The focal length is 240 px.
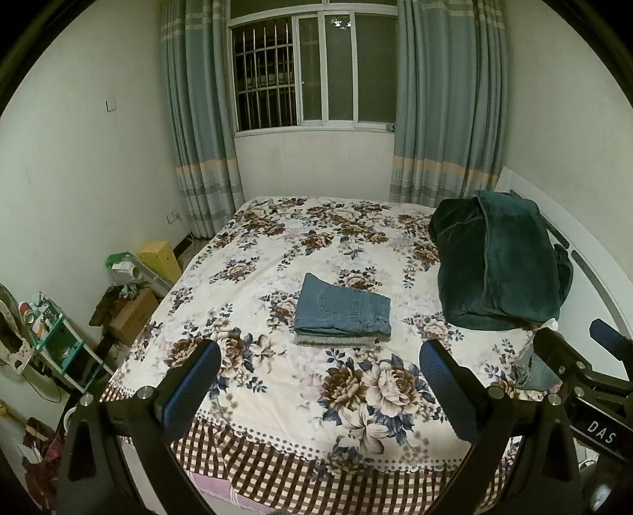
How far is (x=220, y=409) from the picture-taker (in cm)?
59.8

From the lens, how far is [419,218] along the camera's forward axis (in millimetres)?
1461

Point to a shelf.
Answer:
[59,344]

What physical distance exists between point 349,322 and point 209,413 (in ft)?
1.74

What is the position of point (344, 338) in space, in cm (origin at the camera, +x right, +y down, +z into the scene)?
(8.2, 23.7, 77.0)

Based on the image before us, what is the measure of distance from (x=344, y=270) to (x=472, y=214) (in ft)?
2.23

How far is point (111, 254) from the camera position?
134.2cm

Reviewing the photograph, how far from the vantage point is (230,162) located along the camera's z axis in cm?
185.6

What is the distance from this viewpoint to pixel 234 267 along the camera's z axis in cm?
114.3

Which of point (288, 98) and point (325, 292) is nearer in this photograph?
point (325, 292)

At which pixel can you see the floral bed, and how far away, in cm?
(276, 396), 64.6 cm

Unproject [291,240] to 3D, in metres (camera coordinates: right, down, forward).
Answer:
(-0.152, -0.142, 1.316)

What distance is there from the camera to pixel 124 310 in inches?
48.49

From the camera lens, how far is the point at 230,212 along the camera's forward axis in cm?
209.1

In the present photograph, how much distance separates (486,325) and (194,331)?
1.15 meters

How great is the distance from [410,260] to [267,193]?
1.44 metres

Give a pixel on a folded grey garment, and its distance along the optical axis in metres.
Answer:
(336, 340), 0.772 metres

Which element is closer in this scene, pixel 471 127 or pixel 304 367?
pixel 304 367

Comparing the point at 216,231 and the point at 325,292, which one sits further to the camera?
the point at 216,231

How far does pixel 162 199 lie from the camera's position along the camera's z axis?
1.83 metres
